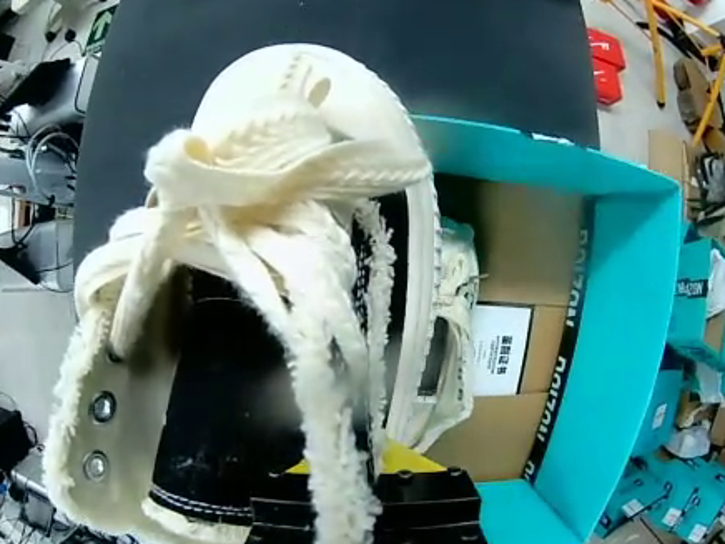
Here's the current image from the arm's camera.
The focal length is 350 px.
> Is the distance from the camera to the surface at (72,388) greater than the distance to the shoebox at (592,335)?
(A) No
(B) Yes
A
> Range to the surface at (162,102)?
(A) 23.0 cm
(B) 34.0 cm
(C) 74.4 cm
(D) 50.3 cm
B
> Say which is more distant from the camera: the surface at (561,142) or the surface at (494,443).
(A) the surface at (561,142)
(B) the surface at (494,443)
B
> From the camera's point of view, is the surface at (343,84) or the surface at (313,19) farther away?
(A) the surface at (313,19)
(B) the surface at (343,84)
A
> What depth does the camera see the surface at (537,198) at?
(A) 35.8 cm
(B) 70.8 cm
A
> Tell me the distance between the shoebox at (592,335) and the surface at (72,388).
(A) 154.0 cm
(B) 80.4 cm
(C) 42.0 cm
(D) 295.1 cm
C
